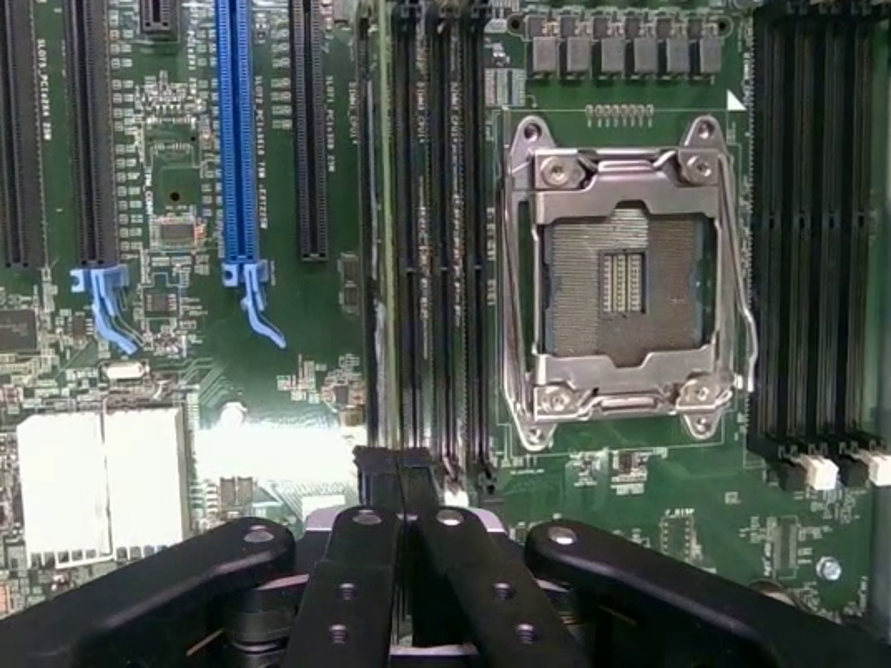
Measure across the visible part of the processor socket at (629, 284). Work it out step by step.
Real size ≈ 8.3 cm
Opposite edges: (629, 148), (629, 416)
Size in pixels = 416 − 148 = 268 px
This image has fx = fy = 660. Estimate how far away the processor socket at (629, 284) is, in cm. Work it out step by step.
Distance from the camera = focal length × real size / size in pixels = 660 × 8.3 / 268 = 20.4 cm
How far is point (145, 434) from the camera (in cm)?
18.9
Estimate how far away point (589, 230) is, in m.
0.200
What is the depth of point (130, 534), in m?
0.191
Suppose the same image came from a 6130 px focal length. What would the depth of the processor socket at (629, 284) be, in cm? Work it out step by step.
Distance from the camera = focal length × real size / size in pixels = 6130 × 8.3 / 268 = 189.8 cm
